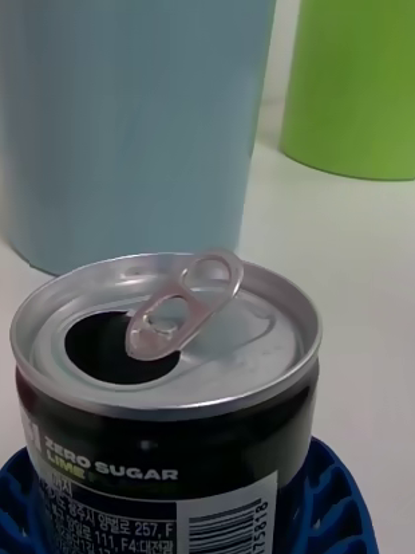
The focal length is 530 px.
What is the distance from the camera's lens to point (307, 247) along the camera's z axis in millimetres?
361

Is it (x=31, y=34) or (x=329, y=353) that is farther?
(x=329, y=353)

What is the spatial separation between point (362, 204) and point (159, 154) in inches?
9.01

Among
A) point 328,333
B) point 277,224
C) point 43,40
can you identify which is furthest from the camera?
point 277,224

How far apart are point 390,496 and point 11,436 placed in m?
0.142

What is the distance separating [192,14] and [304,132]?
11.21 inches

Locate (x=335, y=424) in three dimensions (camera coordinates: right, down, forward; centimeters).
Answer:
(5.2, 6.1, 22.0)

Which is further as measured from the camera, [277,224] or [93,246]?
[277,224]

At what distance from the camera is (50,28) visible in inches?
8.82

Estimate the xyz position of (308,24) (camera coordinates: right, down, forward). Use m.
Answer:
(0.088, -0.220, 0.461)

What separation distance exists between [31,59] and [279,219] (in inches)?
8.54

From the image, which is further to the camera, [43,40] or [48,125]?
[48,125]

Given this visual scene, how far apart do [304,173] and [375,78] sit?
3.81 inches

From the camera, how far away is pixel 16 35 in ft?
0.765

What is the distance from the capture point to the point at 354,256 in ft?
1.161

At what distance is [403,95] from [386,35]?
0.051m

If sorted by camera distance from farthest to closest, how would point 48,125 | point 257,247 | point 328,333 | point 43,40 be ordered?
point 257,247 → point 328,333 → point 48,125 → point 43,40

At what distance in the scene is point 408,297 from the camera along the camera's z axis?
31.4 cm

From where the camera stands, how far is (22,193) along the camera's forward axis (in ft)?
0.928

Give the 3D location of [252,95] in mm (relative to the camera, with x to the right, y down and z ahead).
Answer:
(24, -96, 280)

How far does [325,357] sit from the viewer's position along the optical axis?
0.848 feet

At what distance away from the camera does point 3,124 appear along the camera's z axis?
27.0cm

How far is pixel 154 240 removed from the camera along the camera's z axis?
0.282m
